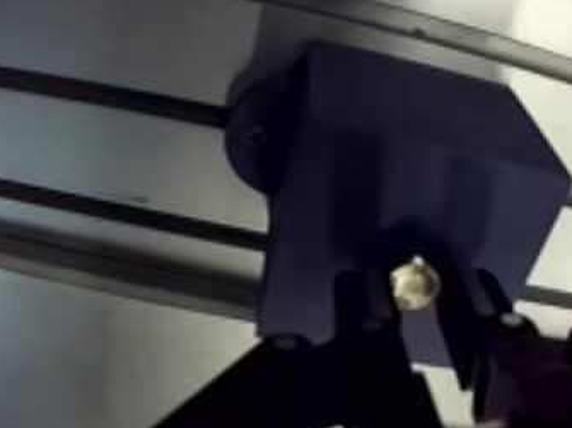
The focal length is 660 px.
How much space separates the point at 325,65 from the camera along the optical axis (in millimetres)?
198

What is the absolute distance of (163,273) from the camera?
27.5 centimetres

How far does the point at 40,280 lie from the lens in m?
0.264

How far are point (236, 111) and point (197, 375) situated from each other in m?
0.128

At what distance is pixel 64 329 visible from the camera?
28.0 centimetres

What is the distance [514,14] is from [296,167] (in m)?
0.104

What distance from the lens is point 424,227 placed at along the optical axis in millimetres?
172

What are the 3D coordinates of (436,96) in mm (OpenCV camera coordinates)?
(46, -36, 194)

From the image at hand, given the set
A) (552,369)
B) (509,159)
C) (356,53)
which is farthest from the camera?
(356,53)

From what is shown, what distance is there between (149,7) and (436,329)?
0.142m

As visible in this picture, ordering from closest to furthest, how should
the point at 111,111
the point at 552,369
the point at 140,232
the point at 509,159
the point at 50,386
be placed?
the point at 552,369
the point at 509,159
the point at 111,111
the point at 140,232
the point at 50,386

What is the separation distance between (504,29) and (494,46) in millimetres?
10

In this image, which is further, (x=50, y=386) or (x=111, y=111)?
(x=50, y=386)

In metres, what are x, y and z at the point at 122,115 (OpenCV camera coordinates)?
(-0.061, -0.037, 0.237)

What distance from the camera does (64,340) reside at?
0.928 feet

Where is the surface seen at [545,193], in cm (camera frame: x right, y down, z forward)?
(6.9, -0.5, 16.6)

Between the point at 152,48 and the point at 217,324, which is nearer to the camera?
the point at 152,48

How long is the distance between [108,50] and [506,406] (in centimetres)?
17.8

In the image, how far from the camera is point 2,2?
214 mm

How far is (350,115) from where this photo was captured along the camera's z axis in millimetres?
168

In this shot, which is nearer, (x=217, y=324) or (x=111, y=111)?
(x=111, y=111)

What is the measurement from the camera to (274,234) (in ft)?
0.597

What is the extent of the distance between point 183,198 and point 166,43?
0.063m
